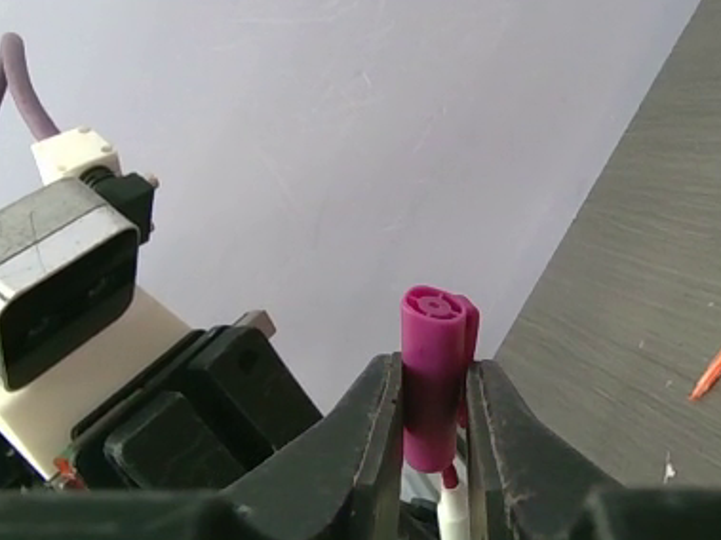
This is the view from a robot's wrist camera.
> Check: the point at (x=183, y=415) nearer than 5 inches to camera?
no
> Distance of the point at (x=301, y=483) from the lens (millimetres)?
84
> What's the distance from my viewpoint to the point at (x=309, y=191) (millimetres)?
788
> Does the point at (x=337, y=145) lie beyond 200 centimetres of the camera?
no
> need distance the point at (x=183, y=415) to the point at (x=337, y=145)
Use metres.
0.604
